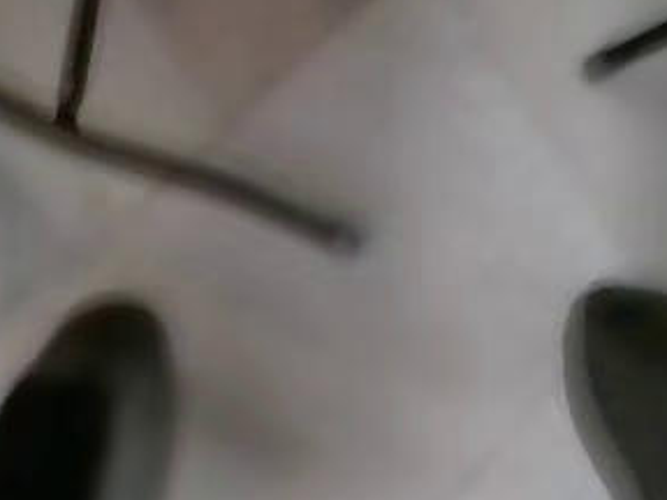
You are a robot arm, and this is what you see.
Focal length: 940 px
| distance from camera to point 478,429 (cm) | 67.9 |
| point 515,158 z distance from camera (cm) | 76.1 |
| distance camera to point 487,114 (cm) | 77.6 |
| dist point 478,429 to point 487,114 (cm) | 26.0 |
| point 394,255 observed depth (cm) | 72.5 |
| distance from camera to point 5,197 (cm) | 73.2 |
